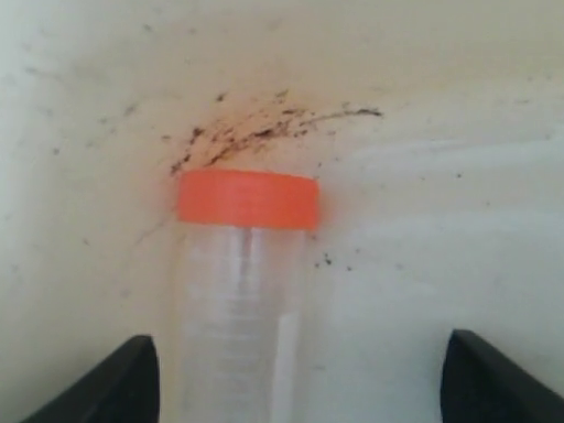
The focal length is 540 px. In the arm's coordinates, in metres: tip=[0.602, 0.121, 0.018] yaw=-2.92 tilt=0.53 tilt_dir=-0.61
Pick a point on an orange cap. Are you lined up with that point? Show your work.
Orange cap: at (243, 198)
Spot straight below the gripper: (326, 357)
Error right in the picture ≈ -0.013 m
Error up in the picture ≈ 0.039 m
Picture right, in the arm's axes = (cos(yaw), sin(yaw)) = (cos(-2.92), sin(-2.92)) = (-0.976, -0.220)
Picture up, in the arm's axes = (-sin(yaw), cos(yaw)) = (0.220, -0.976)
Move = error right · picture right + error up · picture up = -0.013 · (-0.976, -0.220) + 0.039 · (0.220, -0.976) = (0.021, -0.035) m
Target = tip + move = (0.602, 0.121) + (0.021, -0.035) = (0.623, 0.086) m
Length of the move = √(0.021² + (-0.035)²) = 0.041 m
Lined up (within 0.02 m)? 0.041 ≥ 0.02, so no
